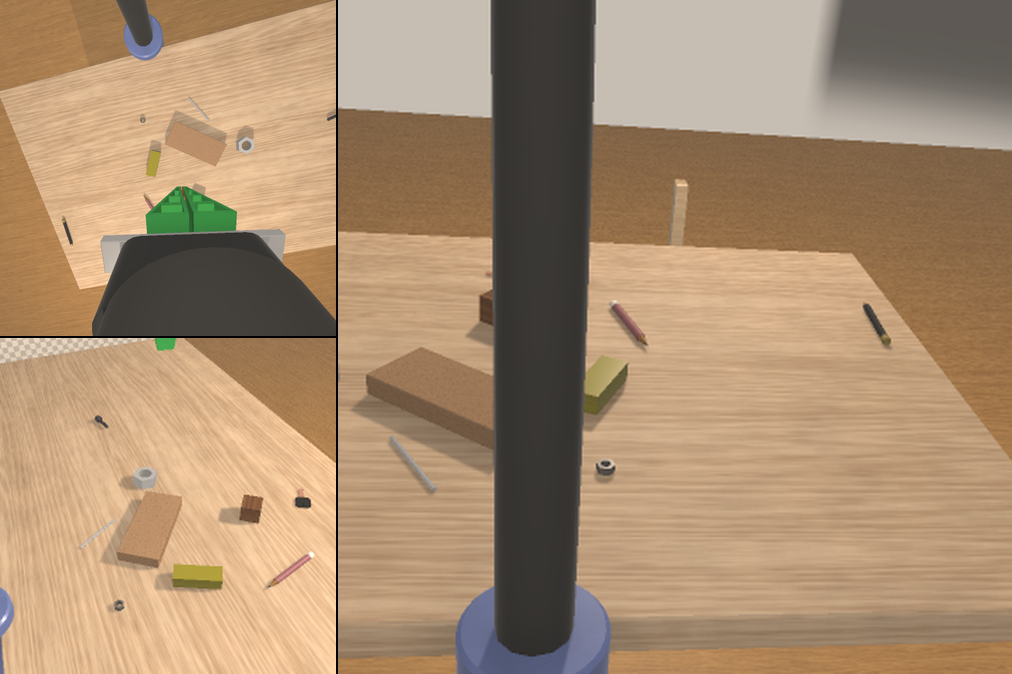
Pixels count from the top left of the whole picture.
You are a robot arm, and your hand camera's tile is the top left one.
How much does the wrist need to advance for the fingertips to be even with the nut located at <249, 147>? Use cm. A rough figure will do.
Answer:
roughly 29cm
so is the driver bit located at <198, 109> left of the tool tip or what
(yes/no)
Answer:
no
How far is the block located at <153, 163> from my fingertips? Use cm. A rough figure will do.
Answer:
roughly 30cm
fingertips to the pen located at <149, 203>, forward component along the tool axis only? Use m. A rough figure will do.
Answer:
roughly 0.30m
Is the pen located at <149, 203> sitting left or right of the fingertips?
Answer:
left
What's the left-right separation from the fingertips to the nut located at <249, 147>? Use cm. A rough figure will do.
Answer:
20cm to the right
